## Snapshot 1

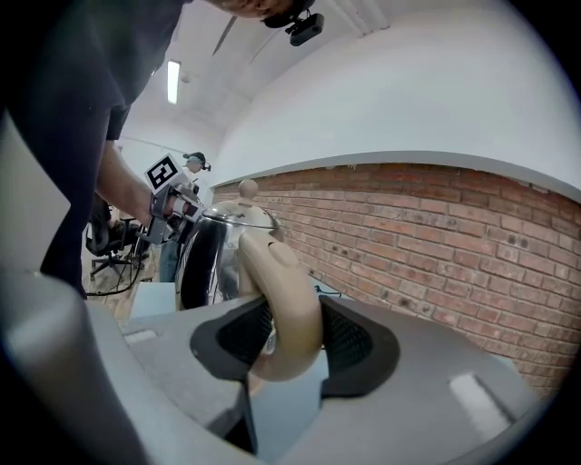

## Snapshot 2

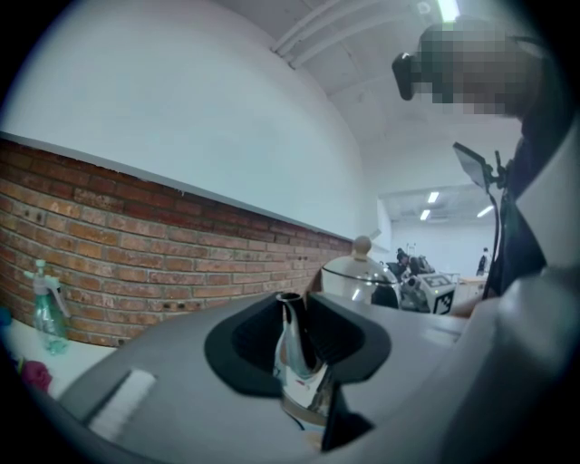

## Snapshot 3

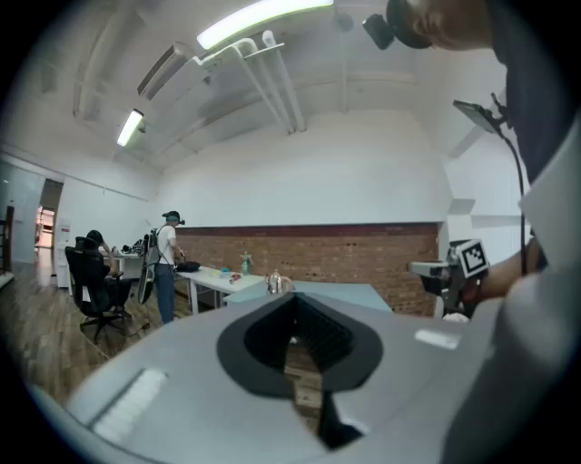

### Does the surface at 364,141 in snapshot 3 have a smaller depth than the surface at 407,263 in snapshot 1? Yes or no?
No.

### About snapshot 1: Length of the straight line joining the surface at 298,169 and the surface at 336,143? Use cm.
About 32.7 cm.

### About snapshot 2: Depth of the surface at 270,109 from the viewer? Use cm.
About 58.5 cm.

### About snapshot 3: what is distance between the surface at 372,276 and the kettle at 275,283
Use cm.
About 106.2 cm.

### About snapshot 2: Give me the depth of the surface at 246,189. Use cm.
About 50.6 cm.

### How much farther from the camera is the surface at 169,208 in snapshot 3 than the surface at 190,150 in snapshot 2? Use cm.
195.3 cm.

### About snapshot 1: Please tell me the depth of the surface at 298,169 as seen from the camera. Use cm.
About 87.2 cm.

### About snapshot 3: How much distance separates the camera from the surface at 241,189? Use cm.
About 177.6 cm.

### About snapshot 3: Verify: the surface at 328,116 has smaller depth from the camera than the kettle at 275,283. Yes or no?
No.

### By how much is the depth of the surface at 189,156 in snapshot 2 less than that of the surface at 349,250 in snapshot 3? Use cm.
108.6 cm.

